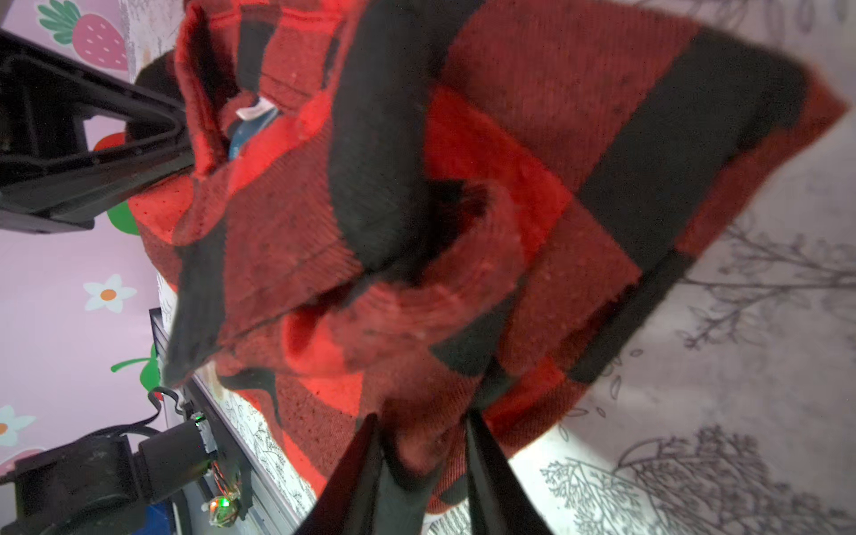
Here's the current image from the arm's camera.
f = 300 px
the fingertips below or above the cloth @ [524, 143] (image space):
below
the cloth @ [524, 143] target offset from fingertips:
right by 3 cm, then up by 8 cm, then forward by 1 cm
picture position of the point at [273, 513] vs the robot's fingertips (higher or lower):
lower
